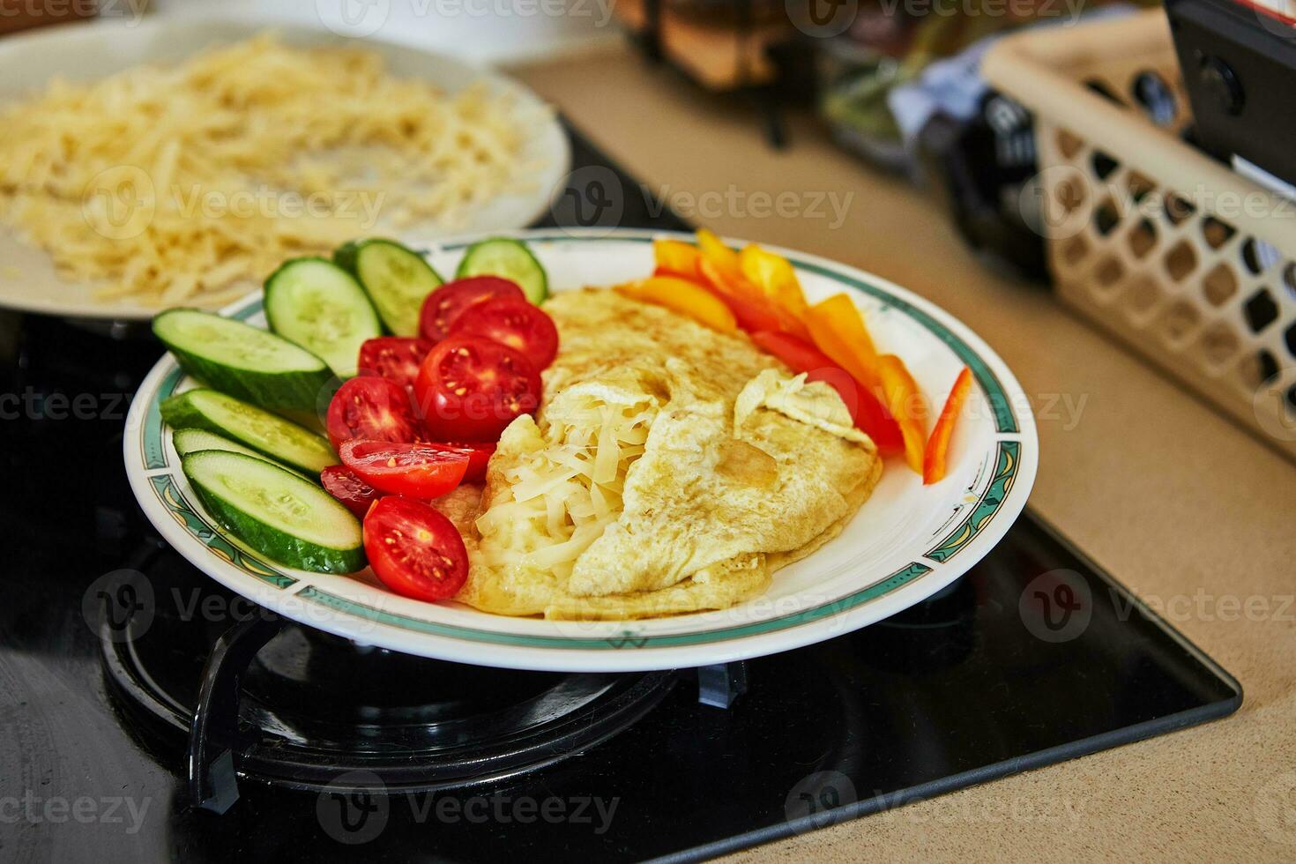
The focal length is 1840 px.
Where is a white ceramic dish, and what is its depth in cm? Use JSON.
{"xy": [799, 593], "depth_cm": 52.8}
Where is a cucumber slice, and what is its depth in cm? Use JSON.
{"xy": [276, 512], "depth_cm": 53.2}
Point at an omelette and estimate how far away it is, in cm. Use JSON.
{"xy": [655, 472], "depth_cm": 54.1}
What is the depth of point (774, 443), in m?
0.574
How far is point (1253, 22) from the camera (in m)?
0.612
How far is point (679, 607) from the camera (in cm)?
52.2
